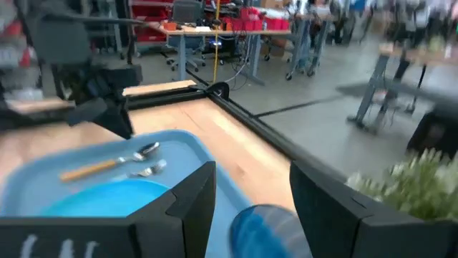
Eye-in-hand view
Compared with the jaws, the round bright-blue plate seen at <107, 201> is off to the left.
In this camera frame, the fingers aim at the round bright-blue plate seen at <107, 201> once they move down.
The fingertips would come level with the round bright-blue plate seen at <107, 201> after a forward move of eight inches.
